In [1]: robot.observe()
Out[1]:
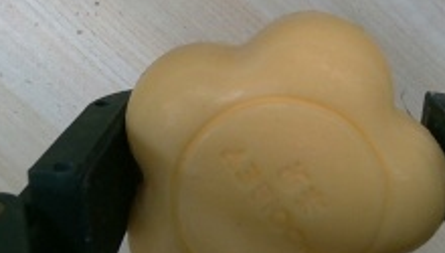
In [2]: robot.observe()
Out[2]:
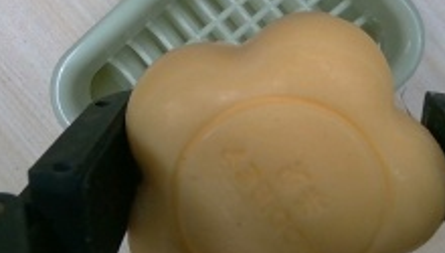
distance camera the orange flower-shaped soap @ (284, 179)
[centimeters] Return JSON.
{"value_cm": 7.2}
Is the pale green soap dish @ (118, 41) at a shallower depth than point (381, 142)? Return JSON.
{"value": false}
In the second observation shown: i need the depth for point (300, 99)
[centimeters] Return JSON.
{"value_cm": 7.2}
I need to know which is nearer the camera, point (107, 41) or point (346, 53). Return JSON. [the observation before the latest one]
{"value": "point (346, 53)"}
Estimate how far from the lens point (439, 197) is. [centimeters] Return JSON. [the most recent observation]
{"value_cm": 7.9}
